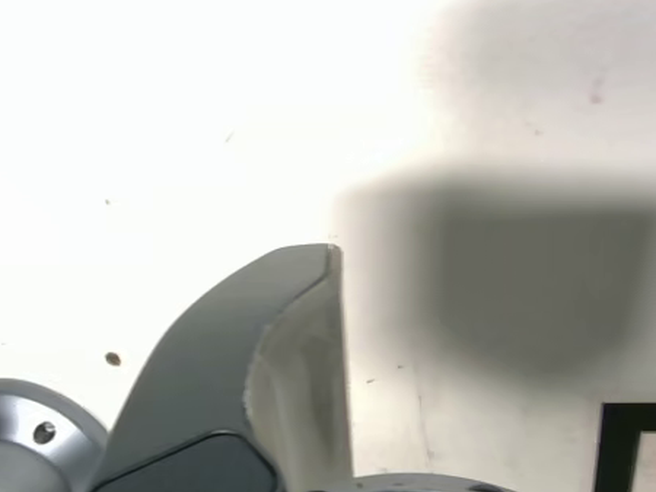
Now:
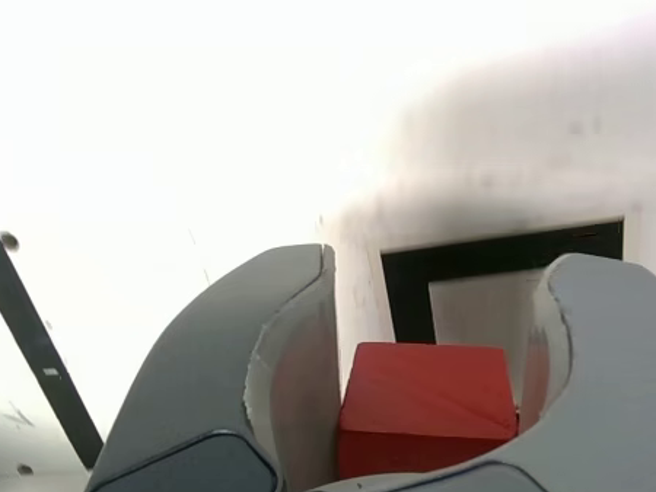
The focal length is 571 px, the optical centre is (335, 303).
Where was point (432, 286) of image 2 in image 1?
[643, 434]
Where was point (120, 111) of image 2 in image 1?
[370, 267]
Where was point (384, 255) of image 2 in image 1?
[605, 404]
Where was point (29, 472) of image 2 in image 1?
out of view
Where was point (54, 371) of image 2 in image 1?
hidden
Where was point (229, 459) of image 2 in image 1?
on the gripper
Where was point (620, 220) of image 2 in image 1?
out of view
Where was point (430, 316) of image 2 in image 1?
[631, 460]
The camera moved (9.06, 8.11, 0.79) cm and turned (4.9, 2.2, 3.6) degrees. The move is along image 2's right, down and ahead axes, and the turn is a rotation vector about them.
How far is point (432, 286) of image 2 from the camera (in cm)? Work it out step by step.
Same point in image 1: (643, 434)
Lens distortion: small
Without the rotation = (643, 434) rotated by (-4.9, -2.2, -3.6) degrees = (631, 464)
Shift in x = 631 - 432 = 199 px
Pixels from centre = 631 - 335 = 296 px
Depth = (focal length · move right - pixels from centre · move ahead) / shift = (571 · 9.06 - 296 · 0.79) / 199 = (5173.26 - 233.84) / 199 = 4939.42 / 199 = 24.8 cm
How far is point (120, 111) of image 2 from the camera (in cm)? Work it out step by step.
Same point in image 1: (370, 267)
Lens distortion: small
Without the rotation = (370, 267) rotated by (-4.9, -2.2, -3.6) degrees = (347, 314)
Shift in x = 347 - 120 = 227 px
Pixels from centre = 347 - 335 = 12 px
Depth = (focal length · move right - pixels from centre · move ahead) / shift = (571 · 9.06 - 12 · 0.79) / 227 = (5173.26 - 9.48) / 227 = 5163.78 / 227 = 22.7 cm
